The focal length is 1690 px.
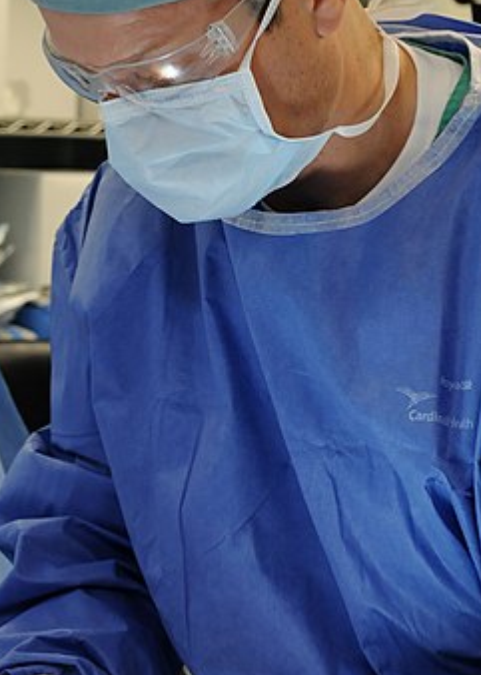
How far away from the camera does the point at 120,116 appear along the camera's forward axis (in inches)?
50.0

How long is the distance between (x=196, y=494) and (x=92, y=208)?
291 mm

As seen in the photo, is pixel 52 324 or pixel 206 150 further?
pixel 52 324

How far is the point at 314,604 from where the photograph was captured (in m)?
1.34

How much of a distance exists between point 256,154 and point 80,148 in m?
3.00

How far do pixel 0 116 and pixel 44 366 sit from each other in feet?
2.39

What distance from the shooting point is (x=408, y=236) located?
129 cm

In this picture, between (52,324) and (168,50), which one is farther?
(52,324)

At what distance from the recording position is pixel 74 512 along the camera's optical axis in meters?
1.49

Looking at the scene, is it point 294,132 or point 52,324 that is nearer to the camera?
point 294,132

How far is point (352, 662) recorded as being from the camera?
1.33 m

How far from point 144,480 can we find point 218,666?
0.17 metres

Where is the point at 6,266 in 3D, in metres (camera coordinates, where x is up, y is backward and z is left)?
(0.16, -3.84, 0.53)

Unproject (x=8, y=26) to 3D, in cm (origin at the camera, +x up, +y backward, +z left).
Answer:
(67, -367, 50)

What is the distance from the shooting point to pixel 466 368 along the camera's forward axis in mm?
1253

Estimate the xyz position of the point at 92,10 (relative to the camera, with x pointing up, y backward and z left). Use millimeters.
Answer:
(232, -1213, 105)

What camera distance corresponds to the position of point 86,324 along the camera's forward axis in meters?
1.43

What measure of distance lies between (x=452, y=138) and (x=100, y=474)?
43 centimetres

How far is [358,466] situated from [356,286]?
0.14m

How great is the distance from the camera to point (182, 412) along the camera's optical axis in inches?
54.8

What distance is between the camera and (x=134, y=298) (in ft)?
4.64
